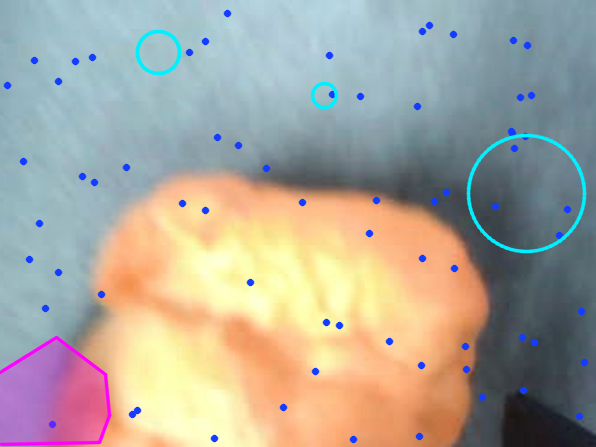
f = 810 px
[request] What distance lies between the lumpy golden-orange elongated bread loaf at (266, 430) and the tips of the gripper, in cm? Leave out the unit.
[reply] 2.0
